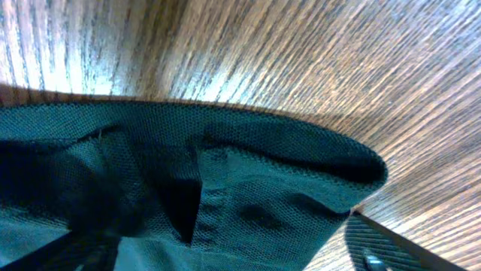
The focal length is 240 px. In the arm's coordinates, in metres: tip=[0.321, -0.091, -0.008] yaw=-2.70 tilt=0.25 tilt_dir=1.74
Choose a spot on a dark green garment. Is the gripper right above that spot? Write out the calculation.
Dark green garment: pixel (226, 187)
Where the gripper would land: (237, 224)
Error right in the image: about -0.004 m
Error up in the image: about 0.022 m
Image right, in the arm's axes = (cos(yaw), sin(yaw)) = (cos(-2.70), sin(-2.70)) = (-0.904, -0.427)
Image up, in the arm's axes = (-sin(yaw), cos(yaw)) = (0.427, -0.904)
Move = error right * image right + error up * image up = -0.004 * (-0.904, -0.427) + 0.022 * (0.427, -0.904) = (0.013, -0.018) m
New position = tip + move = (0.321, -0.091) + (0.013, -0.018) = (0.334, -0.109) m
Length of the move = sqrt(0.013^2 + (-0.018)^2) = 0.022 m
Lined up (within 0.02 m)? 0.022 >= 0.02, so no
